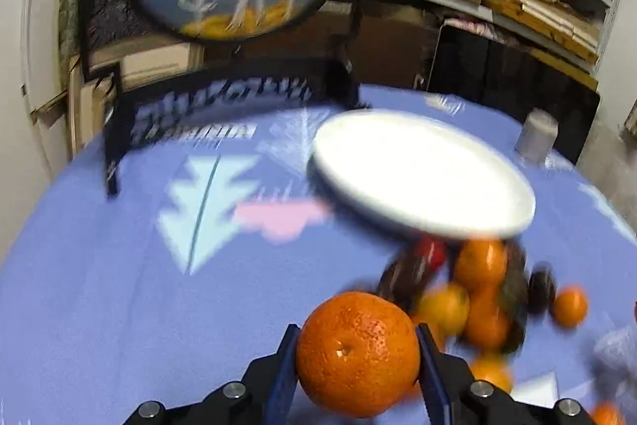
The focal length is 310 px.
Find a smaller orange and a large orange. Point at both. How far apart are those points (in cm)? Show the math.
Smaller orange: at (571, 306), depth ≈ 21.5 cm
Large orange: at (357, 354), depth ≈ 9.0 cm
Offset across the image ≈ 18.5 cm
Depth offset = 21.5 - 9.0 = 12.5 cm
Total distance = √(offset across the image² + depth offset²) = √(18.5² + 12.5²) = 22.3 cm
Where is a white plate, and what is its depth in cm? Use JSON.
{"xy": [423, 173], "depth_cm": 34.8}
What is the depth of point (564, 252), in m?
0.308
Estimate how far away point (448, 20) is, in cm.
94.5
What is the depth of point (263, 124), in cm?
38.3
